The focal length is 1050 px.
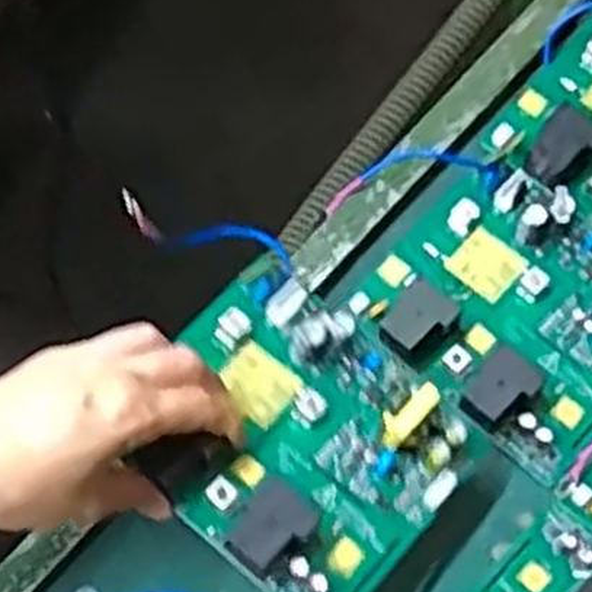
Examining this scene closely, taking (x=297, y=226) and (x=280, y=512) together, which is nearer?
(x=280, y=512)

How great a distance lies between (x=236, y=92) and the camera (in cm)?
146.3

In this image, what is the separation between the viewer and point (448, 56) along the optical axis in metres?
0.558

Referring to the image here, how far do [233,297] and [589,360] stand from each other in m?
0.169

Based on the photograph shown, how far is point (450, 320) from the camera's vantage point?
1.584 ft

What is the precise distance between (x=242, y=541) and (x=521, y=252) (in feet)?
0.677

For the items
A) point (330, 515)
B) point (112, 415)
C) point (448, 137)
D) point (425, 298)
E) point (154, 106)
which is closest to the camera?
point (112, 415)

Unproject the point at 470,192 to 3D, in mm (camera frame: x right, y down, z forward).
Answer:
(85, -49, 525)

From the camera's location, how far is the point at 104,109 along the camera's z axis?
141.4cm

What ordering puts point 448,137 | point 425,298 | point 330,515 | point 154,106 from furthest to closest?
point 154,106, point 448,137, point 425,298, point 330,515

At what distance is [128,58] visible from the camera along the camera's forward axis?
4.676ft

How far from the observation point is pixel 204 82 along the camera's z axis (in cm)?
145.4

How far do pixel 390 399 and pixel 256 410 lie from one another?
58 mm

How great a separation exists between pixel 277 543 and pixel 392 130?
236 mm

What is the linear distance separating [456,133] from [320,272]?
0.100m

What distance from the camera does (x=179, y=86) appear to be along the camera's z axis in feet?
4.735

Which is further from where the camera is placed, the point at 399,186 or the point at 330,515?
the point at 399,186

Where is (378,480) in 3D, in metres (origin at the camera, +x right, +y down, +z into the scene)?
(0.035, 0.078, 0.437)

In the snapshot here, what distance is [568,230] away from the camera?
51.6 centimetres

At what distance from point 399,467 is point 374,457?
0.037ft

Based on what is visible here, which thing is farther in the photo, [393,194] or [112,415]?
[393,194]

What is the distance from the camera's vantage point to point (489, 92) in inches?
21.37

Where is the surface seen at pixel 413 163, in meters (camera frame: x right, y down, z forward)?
(0.057, -0.063, 0.525)
